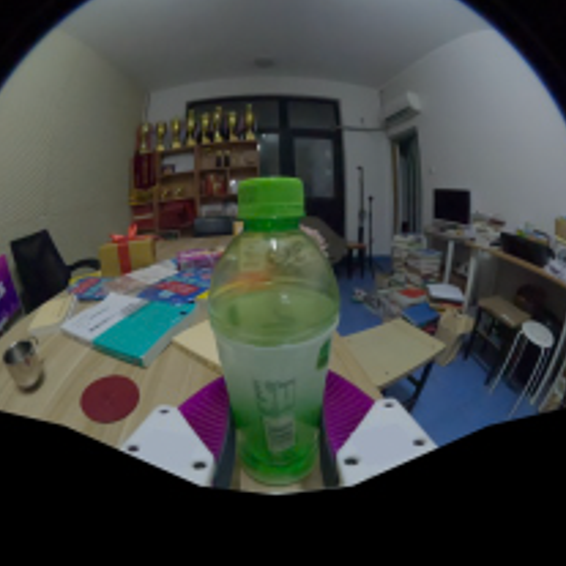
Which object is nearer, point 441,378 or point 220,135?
point 441,378

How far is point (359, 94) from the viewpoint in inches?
111.51

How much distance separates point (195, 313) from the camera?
1.429 feet

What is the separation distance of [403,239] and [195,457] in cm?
214.3

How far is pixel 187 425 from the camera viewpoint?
83mm

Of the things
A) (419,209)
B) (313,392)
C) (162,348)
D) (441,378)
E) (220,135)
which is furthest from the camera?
(419,209)

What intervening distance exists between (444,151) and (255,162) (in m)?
2.368

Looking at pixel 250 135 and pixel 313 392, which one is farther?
pixel 250 135

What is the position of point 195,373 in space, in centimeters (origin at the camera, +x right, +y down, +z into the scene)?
(-11.4, 11.9, 28.3)

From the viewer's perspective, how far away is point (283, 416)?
0.093 meters

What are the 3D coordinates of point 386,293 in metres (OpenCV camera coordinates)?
(0.818, 0.089, 1.757)

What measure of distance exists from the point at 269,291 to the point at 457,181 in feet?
8.631

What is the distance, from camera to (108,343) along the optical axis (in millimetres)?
296

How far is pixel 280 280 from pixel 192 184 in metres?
3.313

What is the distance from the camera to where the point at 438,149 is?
1.892 m

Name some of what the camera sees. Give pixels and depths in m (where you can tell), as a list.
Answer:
- clear green plastic bottle (272, 315)
- wooden table (94, 384): 0.220 m
- dark chair (39, 263)
- white chair (537, 334)
- monitor (455, 214): 1.794 m
- metal cup (23, 365)

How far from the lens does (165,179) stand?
2772 mm

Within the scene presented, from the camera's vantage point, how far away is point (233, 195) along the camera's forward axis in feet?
9.502
